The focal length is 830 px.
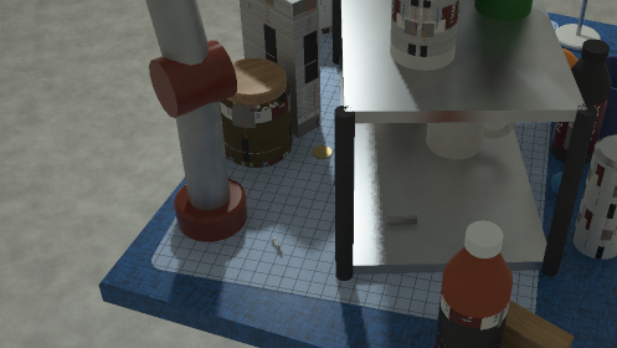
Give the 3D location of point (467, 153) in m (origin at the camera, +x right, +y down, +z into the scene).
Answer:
(0.187, -0.024, 0.963)

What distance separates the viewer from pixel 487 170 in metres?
0.950

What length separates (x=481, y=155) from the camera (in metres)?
0.971

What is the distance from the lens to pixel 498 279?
2.178 feet

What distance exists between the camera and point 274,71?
948 millimetres

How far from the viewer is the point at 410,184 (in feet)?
3.070

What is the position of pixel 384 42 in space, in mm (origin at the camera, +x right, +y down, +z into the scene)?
(74, -128, 800)

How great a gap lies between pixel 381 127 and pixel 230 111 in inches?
7.71

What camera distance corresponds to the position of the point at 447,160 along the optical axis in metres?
0.965

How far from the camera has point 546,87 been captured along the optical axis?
73.8 centimetres

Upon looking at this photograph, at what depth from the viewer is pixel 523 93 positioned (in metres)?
0.732

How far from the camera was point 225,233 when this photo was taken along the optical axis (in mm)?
888

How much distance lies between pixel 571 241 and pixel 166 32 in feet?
1.556

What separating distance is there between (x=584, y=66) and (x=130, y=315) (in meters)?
1.128

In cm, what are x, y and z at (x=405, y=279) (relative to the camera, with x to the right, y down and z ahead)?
(9.9, 10.8, 84.6)
